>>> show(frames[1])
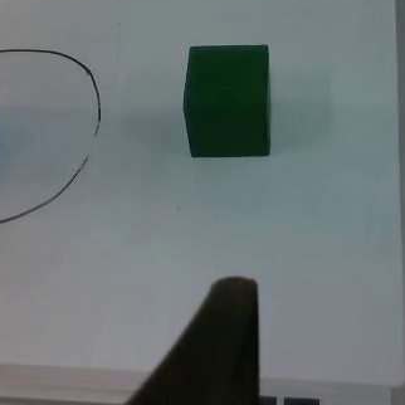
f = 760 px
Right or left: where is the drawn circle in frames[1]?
Left
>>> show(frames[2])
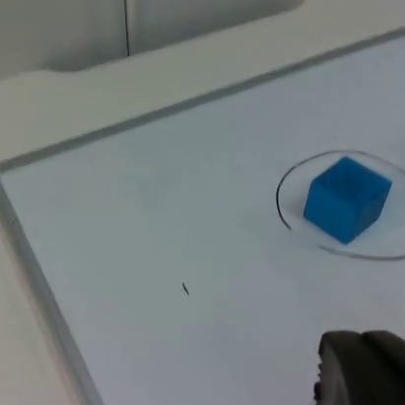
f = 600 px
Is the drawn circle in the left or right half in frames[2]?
Right
